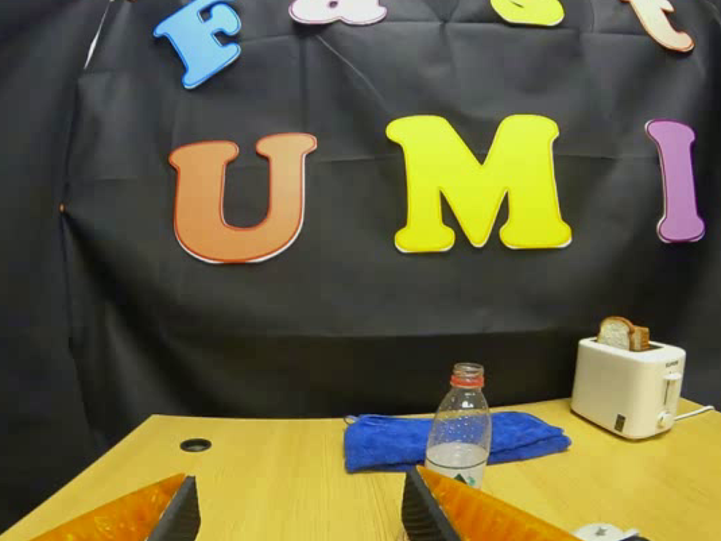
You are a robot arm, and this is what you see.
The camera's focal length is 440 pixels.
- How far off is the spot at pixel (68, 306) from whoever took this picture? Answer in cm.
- 70.1 centimetres
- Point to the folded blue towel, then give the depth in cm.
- (526, 437), 54.5 centimetres
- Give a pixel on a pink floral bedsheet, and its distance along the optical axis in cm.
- not in this picture
